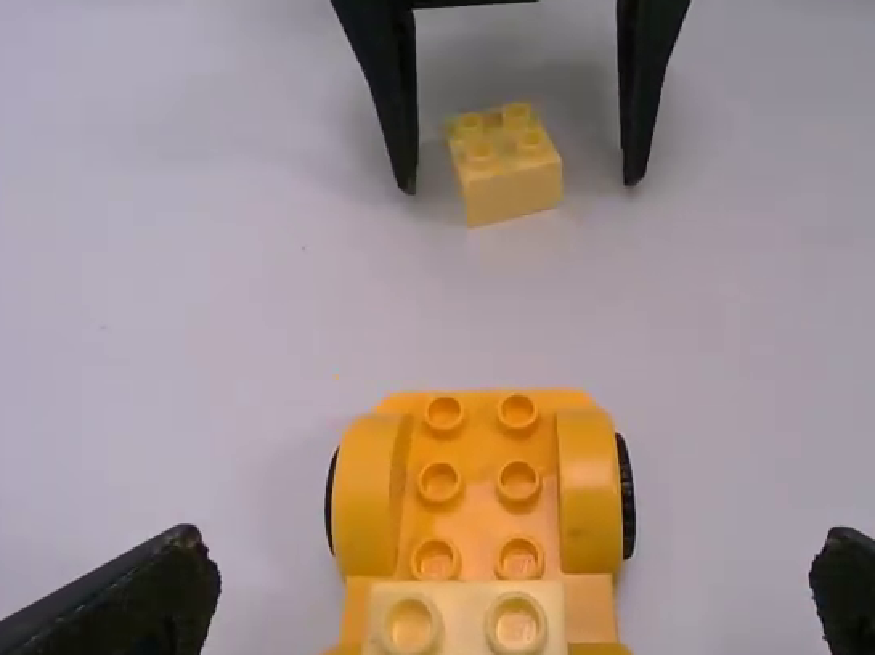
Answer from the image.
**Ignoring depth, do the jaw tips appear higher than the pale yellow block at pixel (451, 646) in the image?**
Yes.

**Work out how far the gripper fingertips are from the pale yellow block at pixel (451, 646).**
Straight-line range from the fingertips to the pale yellow block at pixel (451, 646): 1.6cm.

